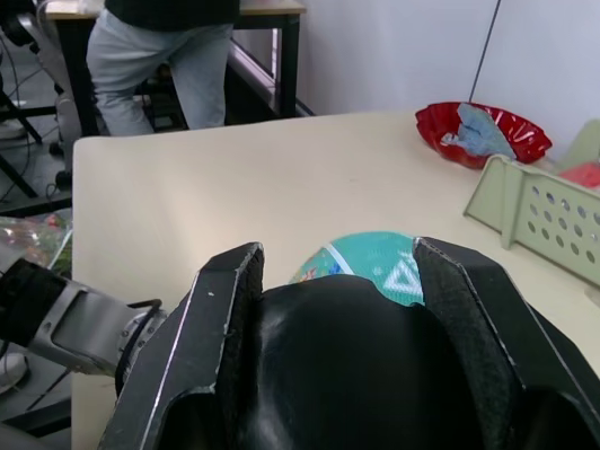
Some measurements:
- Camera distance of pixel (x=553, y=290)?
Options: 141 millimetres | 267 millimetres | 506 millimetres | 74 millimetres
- 506 millimetres
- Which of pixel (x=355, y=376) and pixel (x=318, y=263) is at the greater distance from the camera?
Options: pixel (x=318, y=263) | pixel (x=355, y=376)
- pixel (x=318, y=263)
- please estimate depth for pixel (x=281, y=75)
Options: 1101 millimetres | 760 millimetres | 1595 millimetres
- 1595 millimetres
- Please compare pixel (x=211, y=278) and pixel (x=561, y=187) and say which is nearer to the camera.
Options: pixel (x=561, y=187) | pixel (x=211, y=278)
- pixel (x=211, y=278)
